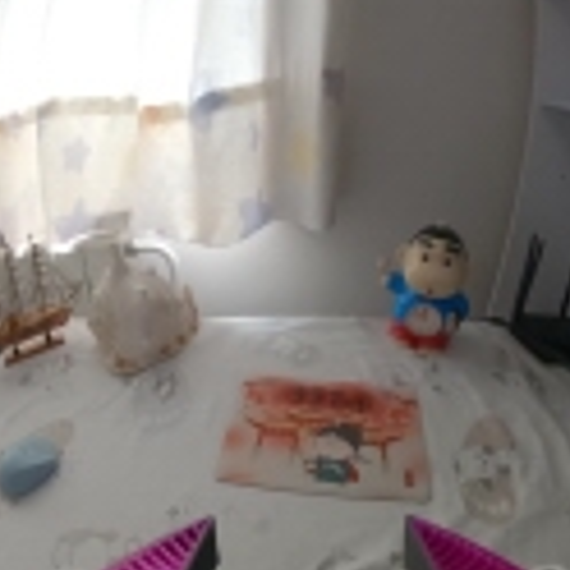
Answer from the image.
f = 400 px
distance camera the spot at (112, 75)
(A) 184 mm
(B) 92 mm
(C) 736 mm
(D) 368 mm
C
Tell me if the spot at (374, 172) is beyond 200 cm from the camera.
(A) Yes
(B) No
B
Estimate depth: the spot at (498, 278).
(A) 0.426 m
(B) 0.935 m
B
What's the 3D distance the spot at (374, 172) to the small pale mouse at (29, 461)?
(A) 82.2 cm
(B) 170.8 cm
A
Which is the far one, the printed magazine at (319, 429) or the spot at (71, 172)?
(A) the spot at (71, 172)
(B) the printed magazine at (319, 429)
A
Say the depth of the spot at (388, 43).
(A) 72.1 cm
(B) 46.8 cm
A
